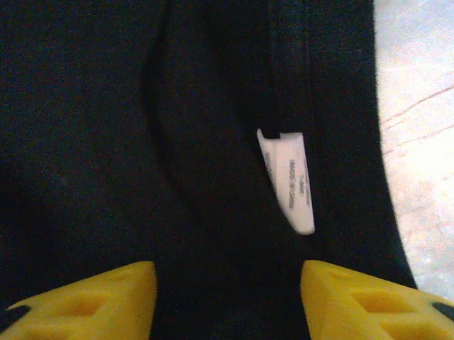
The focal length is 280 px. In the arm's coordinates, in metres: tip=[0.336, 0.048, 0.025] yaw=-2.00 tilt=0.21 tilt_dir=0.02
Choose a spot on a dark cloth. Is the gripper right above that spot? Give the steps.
Dark cloth: pixel (108, 188)
Where the gripper would land: (230, 260)
Offset right in the picture ≈ -0.042 m
Offset up in the picture ≈ 0.028 m
Picture right, in the arm's axes = (cos(yaw), sin(yaw)) = (cos(-2.00), sin(-2.00)) = (-0.416, -0.909)
Picture up, in the arm's axes = (-sin(yaw), cos(yaw)) = (0.909, -0.416)
Move = offset right × picture right + offset up × picture up = -0.042 × (-0.416, -0.909) + 0.028 × (0.909, -0.416) = (0.043, 0.027) m
Goal = tip + move = (0.336, 0.048) + (0.043, 0.027) = (0.379, 0.075) m
Distance to move = √(0.043² + 0.027²) = 0.051 m
Lined up (within 0.02 m)? 0.051 ≥ 0.02, so no
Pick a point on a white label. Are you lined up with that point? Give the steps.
White label: pixel (284, 154)
Where the gripper would land: (230, 260)
Offset right in the picture ≈ 0.018 m
Offset up in the picture ≈ 0.039 m
Picture right, in the arm's axes = (cos(yaw), sin(yaw)) = (cos(-2.00), sin(-2.00)) = (-0.416, -0.909)
Picture up, in the arm's axes = (-sin(yaw), cos(yaw)) = (0.909, -0.416)
Move = offset right × picture right + offset up × picture up = 0.018 × (-0.416, -0.909) + 0.039 × (0.909, -0.416) = (0.028, -0.033) m
Goal = tip + move = (0.336, 0.048) + (0.028, -0.033) = (0.364, 0.015) m
Distance to move = √(0.028² + (-0.033)²) = 0.043 m
Lined up (within 0.02 m)? 0.043 ≥ 0.02, so no
